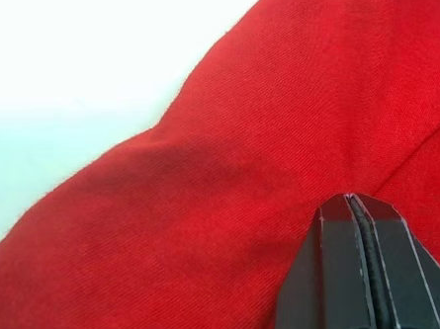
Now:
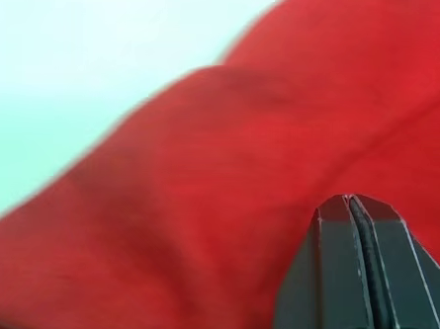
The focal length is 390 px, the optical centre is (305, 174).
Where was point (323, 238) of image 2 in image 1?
on the gripper
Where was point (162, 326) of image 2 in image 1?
out of view
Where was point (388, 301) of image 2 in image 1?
on the gripper
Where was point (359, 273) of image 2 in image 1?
on the gripper
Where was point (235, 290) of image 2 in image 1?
out of view
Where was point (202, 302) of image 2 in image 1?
out of view
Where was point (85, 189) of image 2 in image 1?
out of view
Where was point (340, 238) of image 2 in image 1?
on the gripper
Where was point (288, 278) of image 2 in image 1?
on the gripper
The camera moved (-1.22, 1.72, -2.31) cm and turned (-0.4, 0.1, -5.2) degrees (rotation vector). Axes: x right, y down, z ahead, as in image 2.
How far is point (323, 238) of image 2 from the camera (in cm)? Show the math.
Match in image 1: it moves with the camera, so can't triangulate
Depth by eye ~ 7.0 cm
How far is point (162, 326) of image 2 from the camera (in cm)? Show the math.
Match in image 1: out of view, so can't triangulate
Depth by eye ~ 7.6 cm
